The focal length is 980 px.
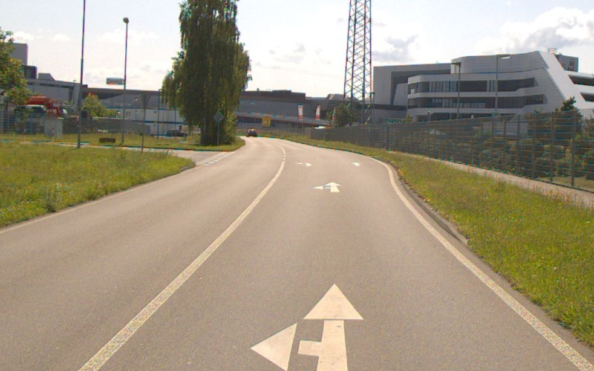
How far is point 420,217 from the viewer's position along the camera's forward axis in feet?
58.5

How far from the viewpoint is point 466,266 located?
37.3 feet

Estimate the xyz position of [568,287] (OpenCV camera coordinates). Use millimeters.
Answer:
(2612, 945, 9296)

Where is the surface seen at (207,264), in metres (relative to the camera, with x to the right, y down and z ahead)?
(-1.03, 0.88, 11.56)

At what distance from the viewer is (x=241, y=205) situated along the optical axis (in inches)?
804

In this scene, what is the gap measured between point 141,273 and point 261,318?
3073mm

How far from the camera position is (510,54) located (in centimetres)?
6769

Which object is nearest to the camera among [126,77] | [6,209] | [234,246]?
[234,246]

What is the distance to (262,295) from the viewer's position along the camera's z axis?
9429 mm

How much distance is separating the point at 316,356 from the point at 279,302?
2182mm

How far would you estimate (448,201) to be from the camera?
18.9 metres

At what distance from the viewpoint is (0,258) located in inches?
483

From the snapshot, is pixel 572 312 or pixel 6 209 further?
pixel 6 209

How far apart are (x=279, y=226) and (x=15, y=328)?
8.59m

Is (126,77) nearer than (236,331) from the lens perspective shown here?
No

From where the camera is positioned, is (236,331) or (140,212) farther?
(140,212)

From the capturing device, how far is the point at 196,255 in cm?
1244

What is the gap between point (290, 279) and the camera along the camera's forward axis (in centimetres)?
1052

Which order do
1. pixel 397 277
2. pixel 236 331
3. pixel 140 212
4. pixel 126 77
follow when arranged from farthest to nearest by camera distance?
pixel 126 77, pixel 140 212, pixel 397 277, pixel 236 331

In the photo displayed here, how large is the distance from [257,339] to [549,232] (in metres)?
7.34

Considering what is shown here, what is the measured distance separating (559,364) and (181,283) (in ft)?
15.2

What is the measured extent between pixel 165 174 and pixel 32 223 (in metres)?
15.6

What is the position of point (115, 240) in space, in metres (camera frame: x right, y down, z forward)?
(-2.57, 0.74, 14.19)
